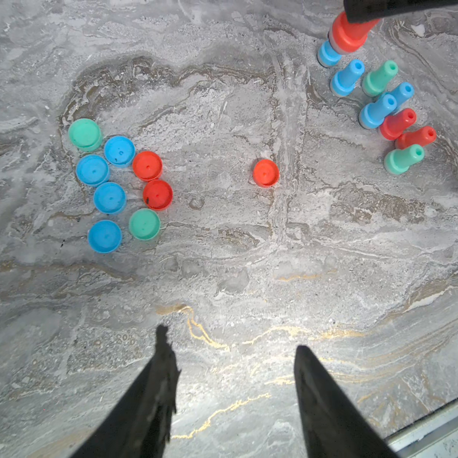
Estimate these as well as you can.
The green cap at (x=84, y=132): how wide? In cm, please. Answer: 3.0
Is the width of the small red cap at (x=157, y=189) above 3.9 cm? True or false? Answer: False.
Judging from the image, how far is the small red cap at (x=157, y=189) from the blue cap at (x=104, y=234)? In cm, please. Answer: 5.7
